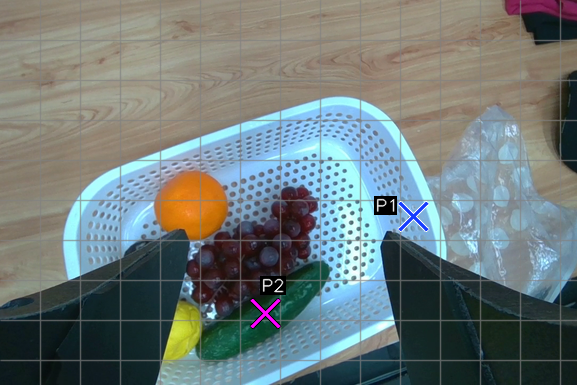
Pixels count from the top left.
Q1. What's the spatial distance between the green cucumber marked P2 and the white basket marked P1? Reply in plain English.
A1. As the crow flies, the green cucumber marked P2 to the white basket marked P1 is 194 mm.

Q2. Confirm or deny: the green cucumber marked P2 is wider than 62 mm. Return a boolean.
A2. false

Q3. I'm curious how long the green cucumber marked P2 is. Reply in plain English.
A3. The actual length of the green cucumber marked P2 is close to 166 mm.

